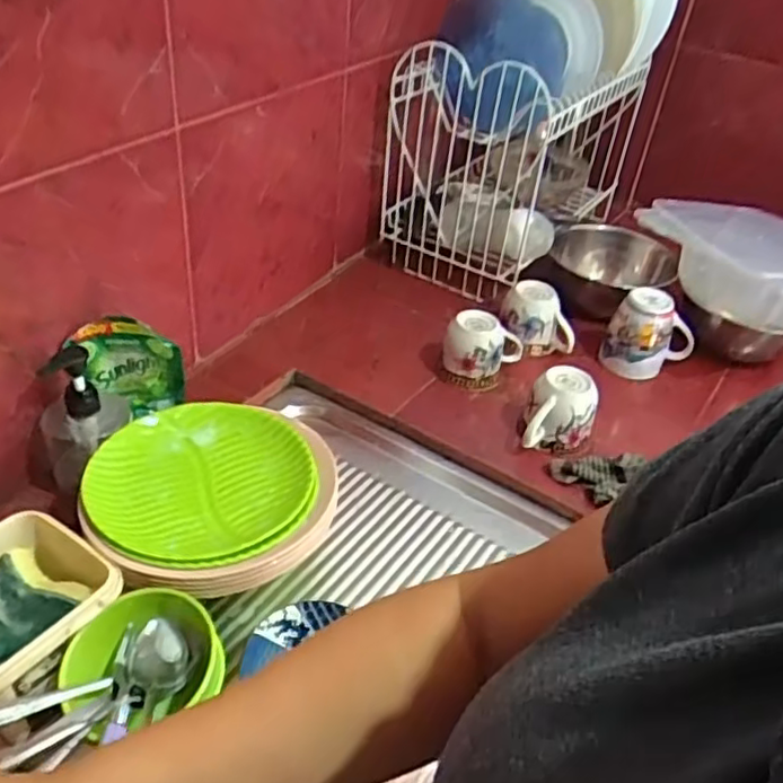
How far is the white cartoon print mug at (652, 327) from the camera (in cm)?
94.2
